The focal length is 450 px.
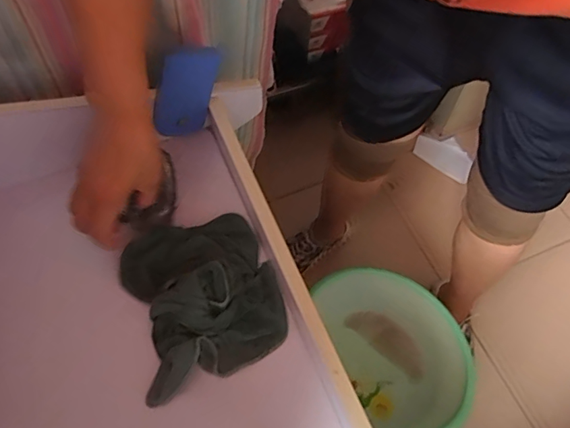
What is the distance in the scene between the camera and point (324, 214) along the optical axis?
1.070 meters

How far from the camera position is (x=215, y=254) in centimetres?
47.4

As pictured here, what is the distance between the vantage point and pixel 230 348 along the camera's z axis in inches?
17.59

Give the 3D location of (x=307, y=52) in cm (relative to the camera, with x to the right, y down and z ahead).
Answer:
(5.8, -40.5, 114.1)

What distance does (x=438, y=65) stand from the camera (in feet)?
1.851

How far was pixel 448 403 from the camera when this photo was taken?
0.726m

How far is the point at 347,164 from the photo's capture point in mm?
807

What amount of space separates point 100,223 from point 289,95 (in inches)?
32.83

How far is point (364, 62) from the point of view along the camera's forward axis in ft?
1.963

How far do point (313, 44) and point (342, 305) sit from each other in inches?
25.78

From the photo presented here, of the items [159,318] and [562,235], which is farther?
[562,235]

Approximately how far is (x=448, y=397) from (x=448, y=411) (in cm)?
2.1

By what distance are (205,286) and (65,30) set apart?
321 millimetres

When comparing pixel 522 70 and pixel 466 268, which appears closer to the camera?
pixel 522 70

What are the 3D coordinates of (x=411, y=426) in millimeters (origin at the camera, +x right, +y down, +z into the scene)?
(201, 337, 718)

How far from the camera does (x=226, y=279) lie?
45.8 centimetres

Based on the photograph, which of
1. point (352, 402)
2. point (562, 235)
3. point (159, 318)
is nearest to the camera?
point (352, 402)

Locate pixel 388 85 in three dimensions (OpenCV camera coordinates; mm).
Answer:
(138, -171, 602)

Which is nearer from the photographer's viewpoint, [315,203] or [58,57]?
[58,57]

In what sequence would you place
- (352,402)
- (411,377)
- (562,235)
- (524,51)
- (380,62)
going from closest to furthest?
(352,402) < (524,51) < (380,62) < (411,377) < (562,235)

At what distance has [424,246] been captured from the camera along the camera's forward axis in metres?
1.129

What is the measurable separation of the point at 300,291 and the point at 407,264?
74.1 cm

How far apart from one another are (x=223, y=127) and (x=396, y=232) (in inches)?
29.15
